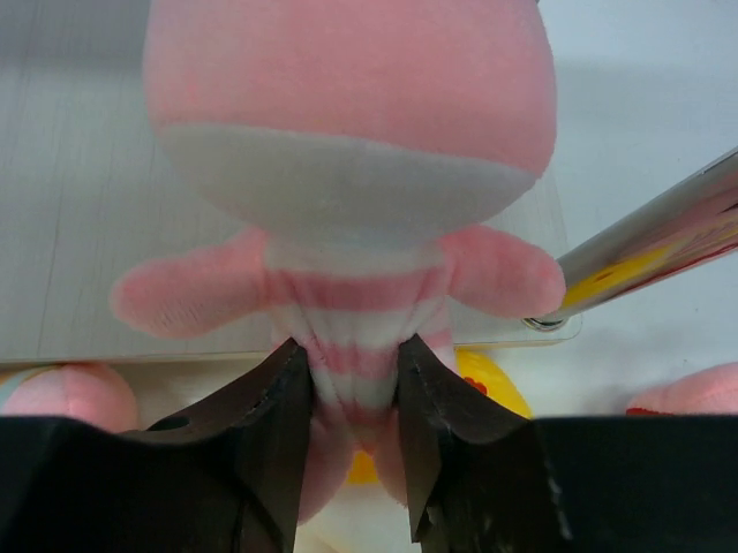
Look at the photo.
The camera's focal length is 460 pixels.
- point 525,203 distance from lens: 9 in
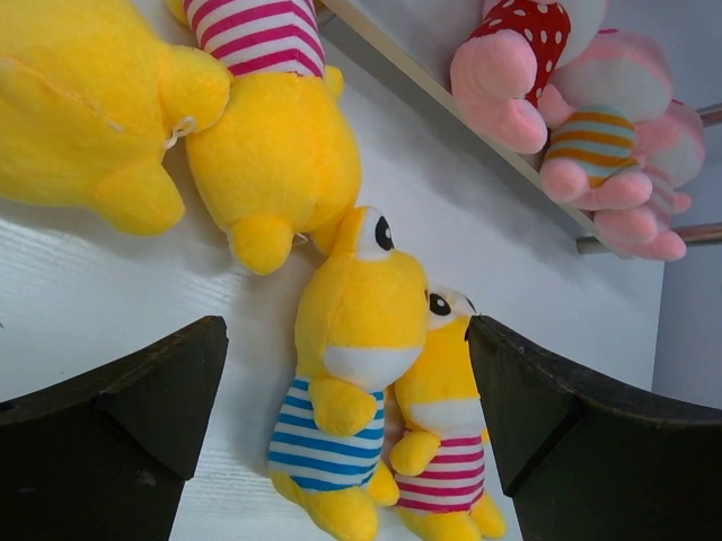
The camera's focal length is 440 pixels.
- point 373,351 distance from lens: 10 in
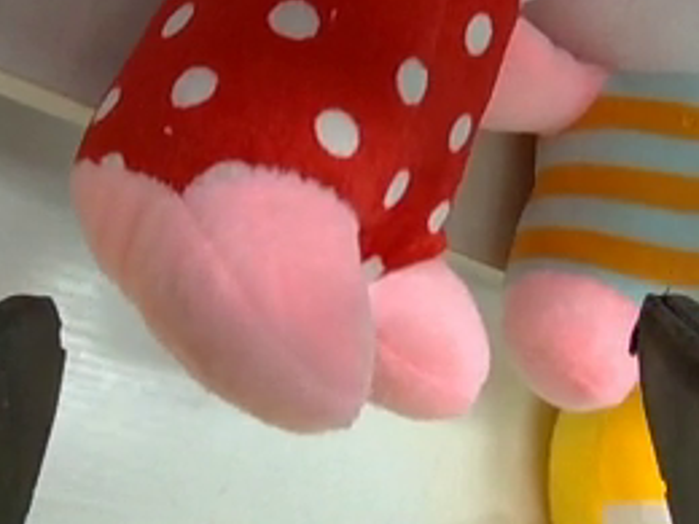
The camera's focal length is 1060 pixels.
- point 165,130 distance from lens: 6 in
